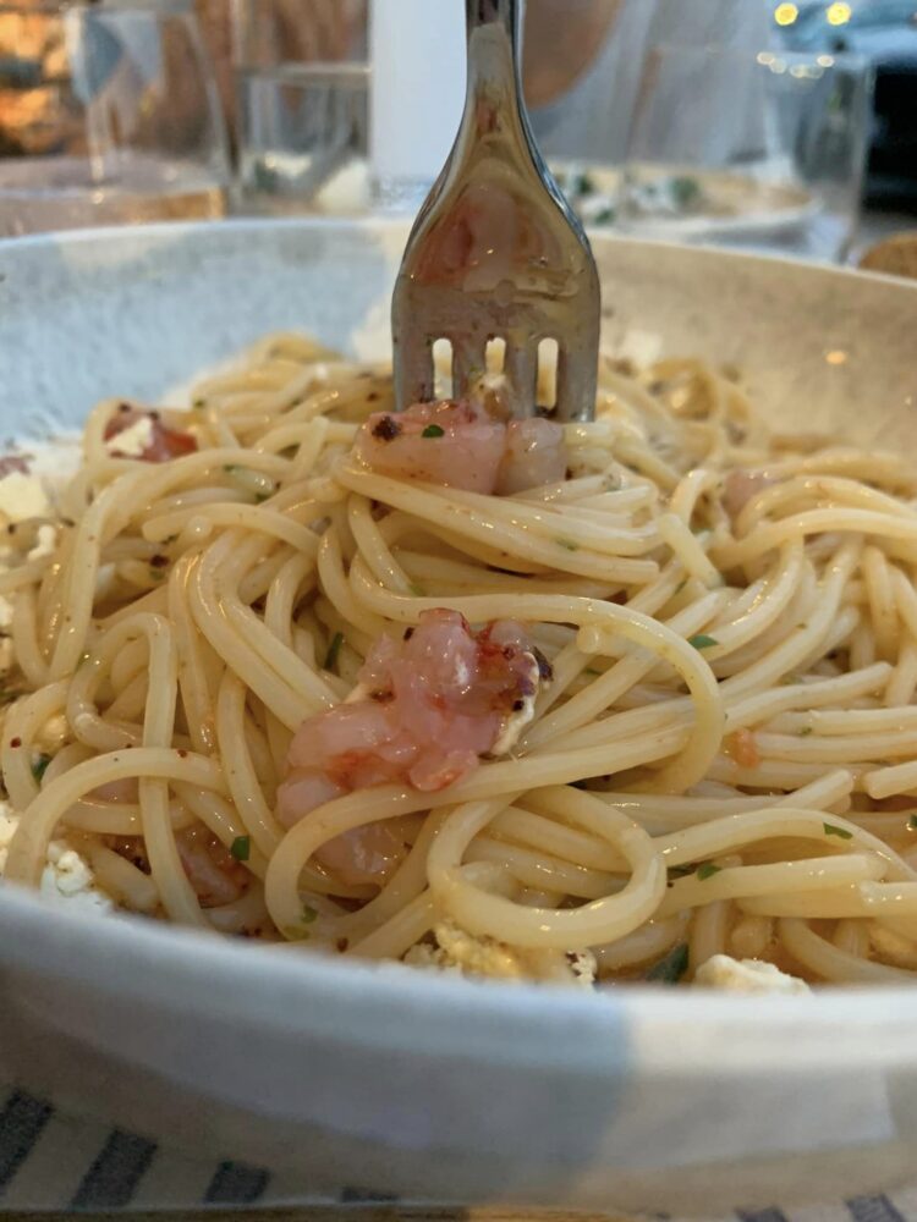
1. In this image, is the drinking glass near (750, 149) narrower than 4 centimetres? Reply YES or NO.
NO.
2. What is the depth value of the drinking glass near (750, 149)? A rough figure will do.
About 62 centimetres.
